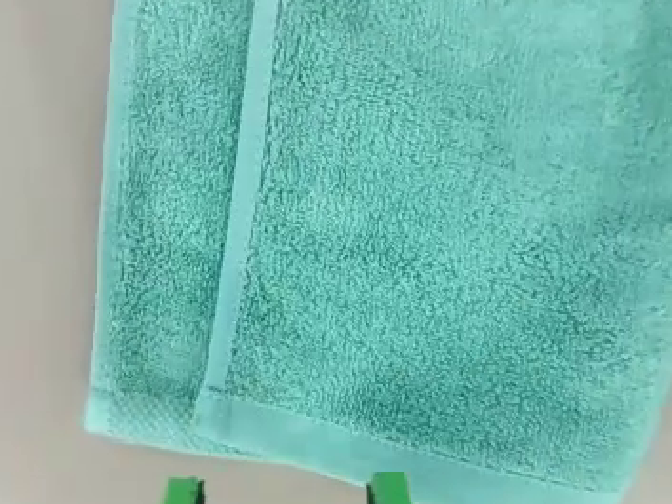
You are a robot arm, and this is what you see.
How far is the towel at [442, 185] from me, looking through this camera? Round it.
21 centimeters.
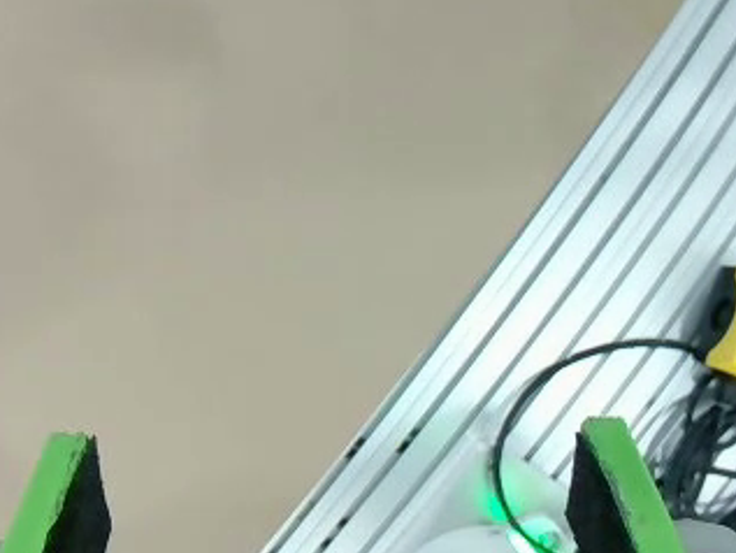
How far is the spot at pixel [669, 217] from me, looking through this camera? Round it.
62 centimeters.
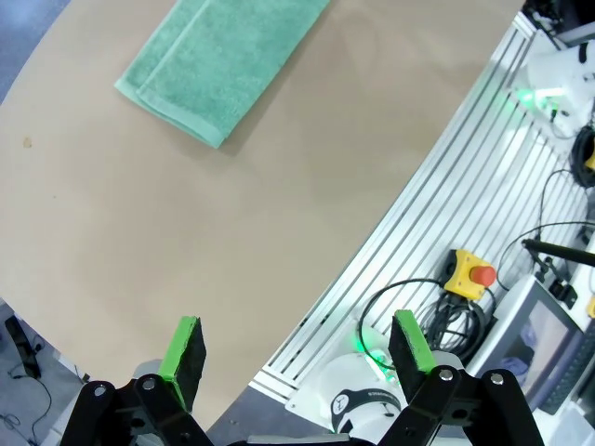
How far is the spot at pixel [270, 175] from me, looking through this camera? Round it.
43 centimeters.
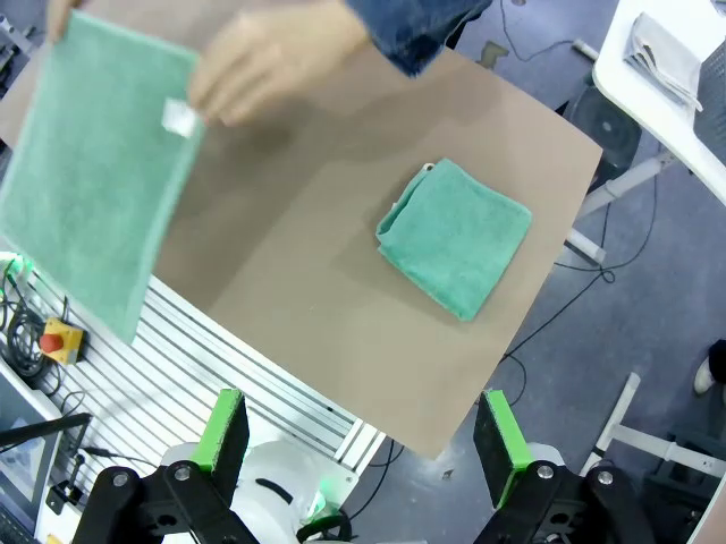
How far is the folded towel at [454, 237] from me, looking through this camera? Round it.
57 centimeters.
